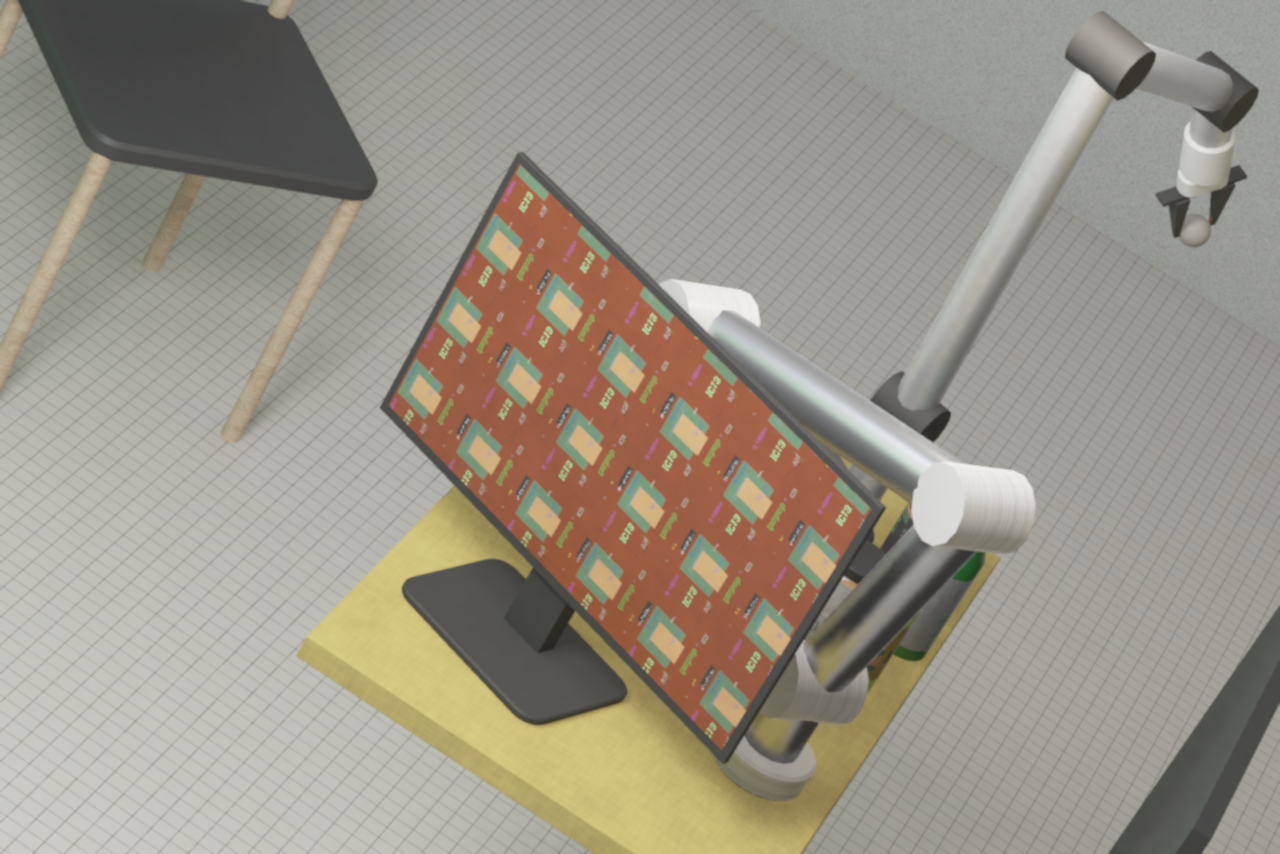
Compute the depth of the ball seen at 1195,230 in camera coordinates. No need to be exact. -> 531 centimeters
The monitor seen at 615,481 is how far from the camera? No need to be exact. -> 450 centimeters
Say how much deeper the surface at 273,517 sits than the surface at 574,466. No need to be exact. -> 162 centimeters
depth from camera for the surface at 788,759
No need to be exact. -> 461 centimeters
